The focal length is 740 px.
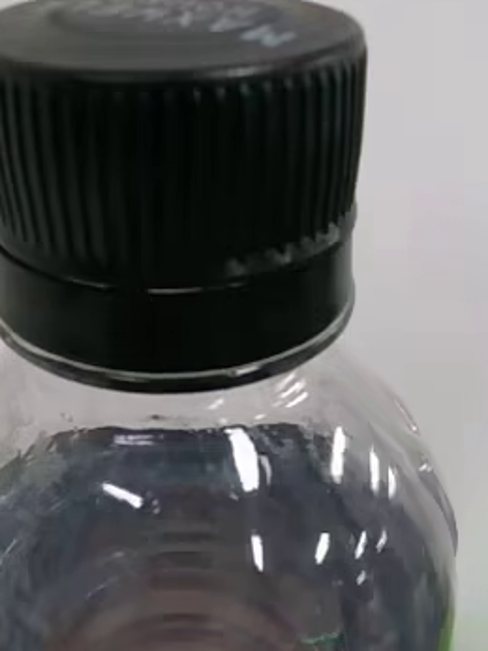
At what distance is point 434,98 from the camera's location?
33.9cm

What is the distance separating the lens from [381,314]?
344 mm

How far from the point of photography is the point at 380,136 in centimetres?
32.7

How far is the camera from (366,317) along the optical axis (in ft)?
1.117

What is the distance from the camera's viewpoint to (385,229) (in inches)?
13.22

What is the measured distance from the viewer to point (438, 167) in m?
0.347

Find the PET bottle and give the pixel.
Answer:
(175, 573)

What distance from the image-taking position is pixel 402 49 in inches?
12.84

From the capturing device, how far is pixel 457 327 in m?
0.373

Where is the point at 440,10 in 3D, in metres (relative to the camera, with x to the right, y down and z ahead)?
(0.081, -0.130, 0.333)

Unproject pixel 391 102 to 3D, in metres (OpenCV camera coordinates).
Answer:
(0.061, -0.092, 0.327)
